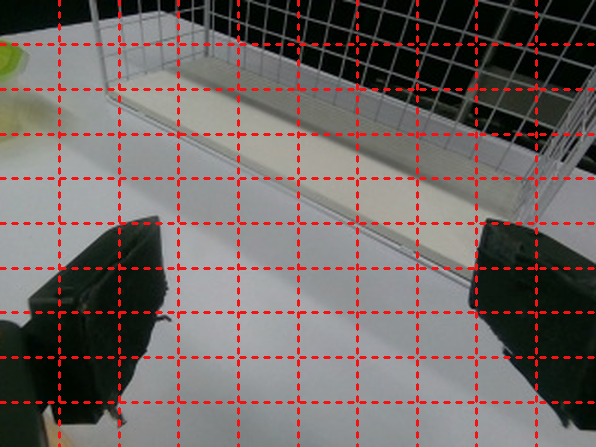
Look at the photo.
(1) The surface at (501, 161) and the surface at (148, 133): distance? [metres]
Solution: 0.348 meters
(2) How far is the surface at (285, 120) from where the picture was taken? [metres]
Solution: 0.409 meters
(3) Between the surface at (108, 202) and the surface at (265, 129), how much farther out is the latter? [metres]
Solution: 0.091 meters
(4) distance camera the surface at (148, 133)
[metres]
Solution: 0.378 meters
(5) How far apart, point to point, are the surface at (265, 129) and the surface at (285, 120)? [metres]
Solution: 0.031 meters
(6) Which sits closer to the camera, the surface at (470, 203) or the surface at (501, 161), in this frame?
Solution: the surface at (470, 203)
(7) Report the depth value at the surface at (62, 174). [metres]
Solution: 0.313 meters
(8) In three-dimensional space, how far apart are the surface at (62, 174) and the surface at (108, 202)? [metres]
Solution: 0.054 meters
